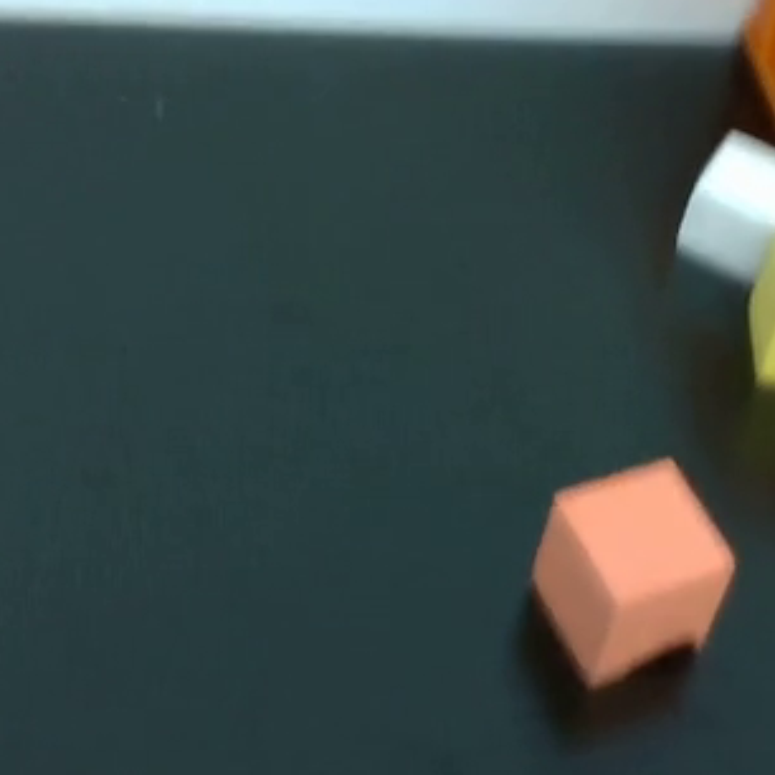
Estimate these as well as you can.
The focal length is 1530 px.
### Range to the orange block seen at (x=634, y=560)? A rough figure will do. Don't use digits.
forty-one centimetres

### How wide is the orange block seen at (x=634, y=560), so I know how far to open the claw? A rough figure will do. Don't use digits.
five centimetres

